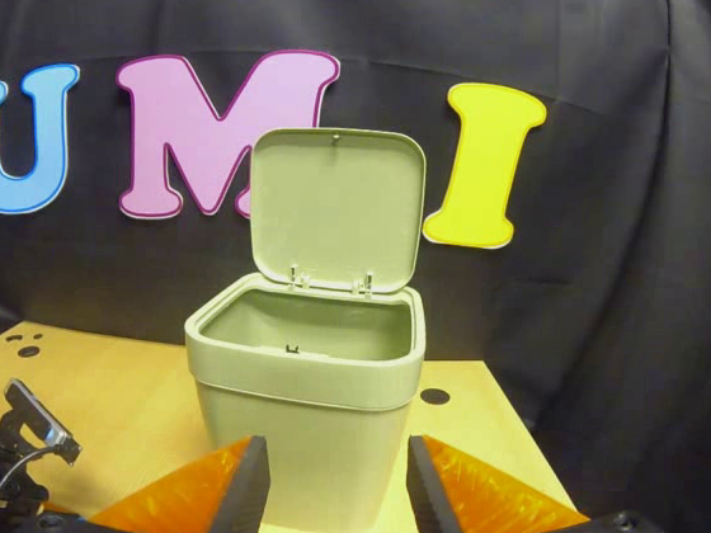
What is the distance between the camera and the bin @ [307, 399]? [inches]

Approximately 11.5 in.

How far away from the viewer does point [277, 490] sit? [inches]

Approximately 13.1 in.

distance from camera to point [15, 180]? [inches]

Approximately 20.8 in.

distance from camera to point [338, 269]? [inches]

Approximately 18.1 in.

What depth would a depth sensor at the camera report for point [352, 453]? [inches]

Approximately 12.0 in.

